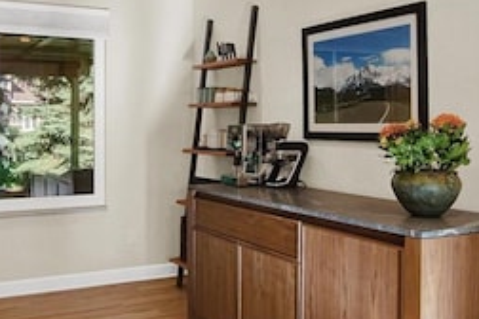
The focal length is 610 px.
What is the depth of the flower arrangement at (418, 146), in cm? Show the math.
Opposite edges: (383, 154), (469, 138)
Actual span ≈ 34.6 cm
Span in the image = √((469 − 383)² + (154 − 138)²) = 87 px
Depth = focal length × actual span / span in the image = 610 × 34.6 / 87 = 242.6 cm
